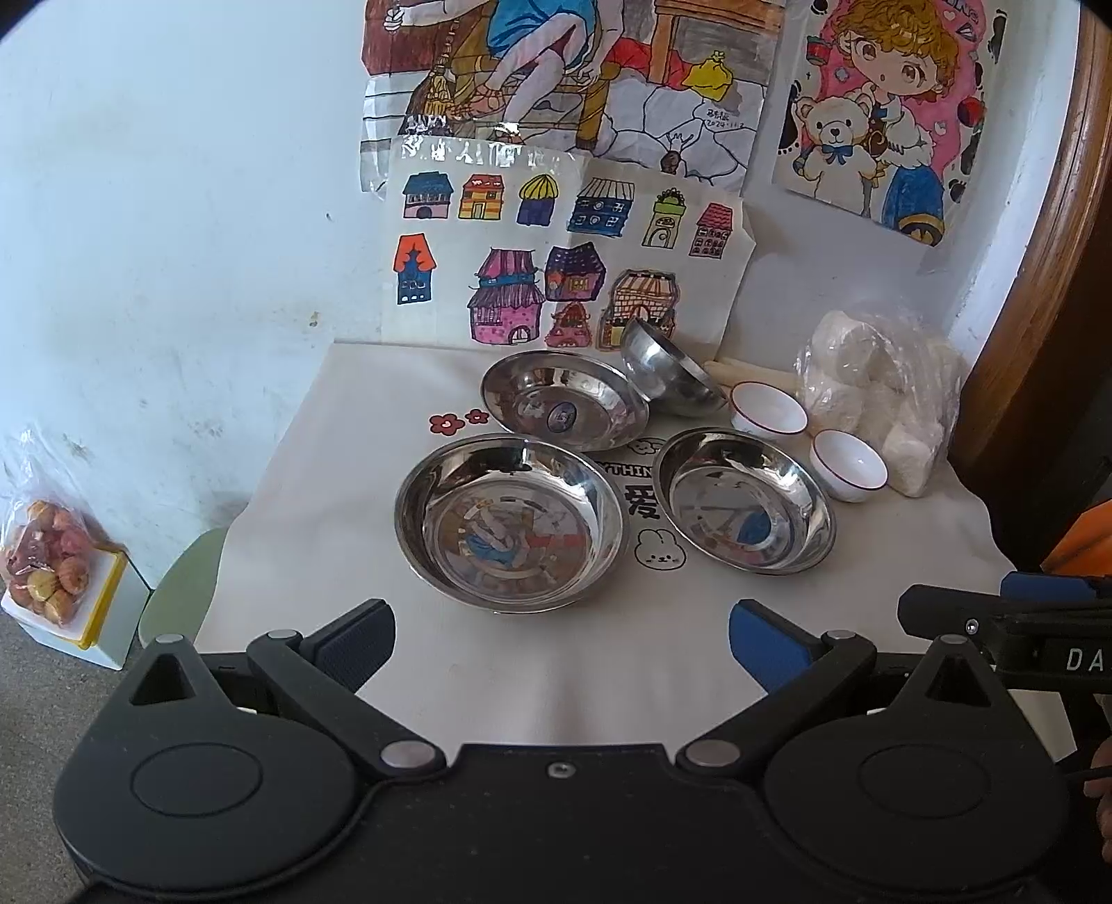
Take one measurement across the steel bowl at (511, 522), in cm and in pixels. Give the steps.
Physical size ≈ 16.7 cm
Edge pixels: (400, 488), (616, 558)
Apparent size = √((616 − 400)² + (558 − 488)²) = 227 px
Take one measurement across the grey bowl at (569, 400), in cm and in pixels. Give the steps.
Physical size ≈ 16.4 cm
Edge pixels: (484, 375), (646, 423)
Apparent size = √((646 − 484)² + (423 − 375)²) = 169 px
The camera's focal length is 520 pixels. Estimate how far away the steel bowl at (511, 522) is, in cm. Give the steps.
Depth = focal length × physical size / apparent size = 520 × 16.7 / 227 = 38.3 cm
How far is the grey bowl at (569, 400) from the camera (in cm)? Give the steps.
Depth = focal length × physical size / apparent size = 520 × 16.4 / 169 = 50.5 cm
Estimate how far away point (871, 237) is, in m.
0.476
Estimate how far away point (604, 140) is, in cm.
41.7
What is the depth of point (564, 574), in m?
0.370
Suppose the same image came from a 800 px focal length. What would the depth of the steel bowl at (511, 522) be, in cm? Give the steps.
Depth = focal length × physical size / apparent size = 800 × 16.7 / 227 = 58.9 cm
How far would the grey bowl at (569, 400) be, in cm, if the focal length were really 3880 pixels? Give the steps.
Depth = focal length × physical size / apparent size = 3880 × 16.4 / 169 = 376.5 cm
